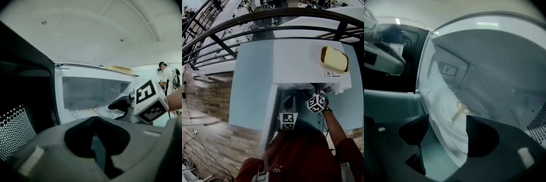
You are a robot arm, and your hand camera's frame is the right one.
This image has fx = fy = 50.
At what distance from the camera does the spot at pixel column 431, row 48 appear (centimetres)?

About 12.8 cm.

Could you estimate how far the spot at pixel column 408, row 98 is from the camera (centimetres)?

About 16.1 cm.

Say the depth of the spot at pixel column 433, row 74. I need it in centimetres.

About 20.9 cm.

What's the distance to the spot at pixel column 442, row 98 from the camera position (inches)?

About 7.9 in.

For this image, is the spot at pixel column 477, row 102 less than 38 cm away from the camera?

Yes.

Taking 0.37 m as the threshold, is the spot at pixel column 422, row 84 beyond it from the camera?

No.

